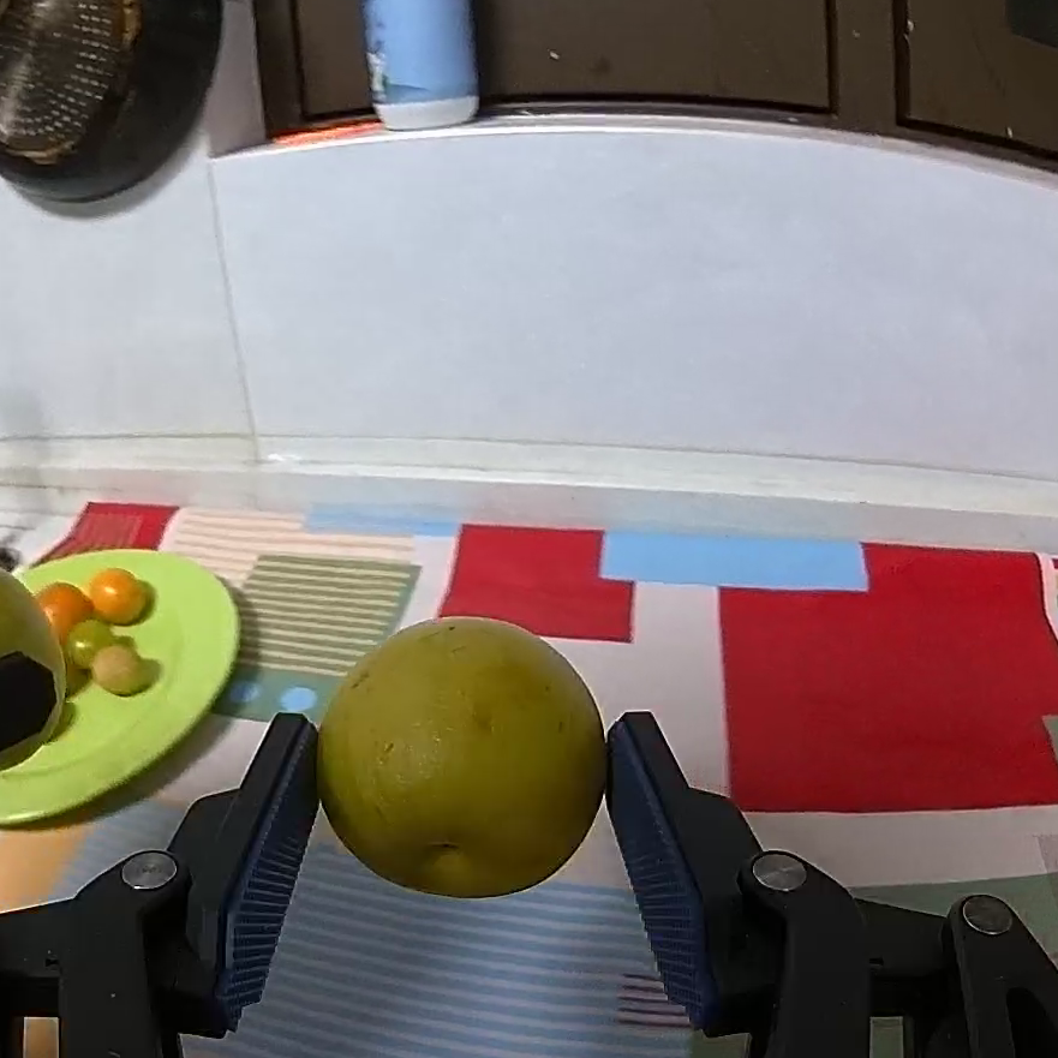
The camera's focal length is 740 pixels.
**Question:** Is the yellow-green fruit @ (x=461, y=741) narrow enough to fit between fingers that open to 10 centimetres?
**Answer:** yes

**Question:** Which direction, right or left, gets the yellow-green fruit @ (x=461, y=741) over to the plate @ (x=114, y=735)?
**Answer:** left

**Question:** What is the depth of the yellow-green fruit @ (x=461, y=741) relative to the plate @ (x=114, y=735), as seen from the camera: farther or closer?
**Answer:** closer

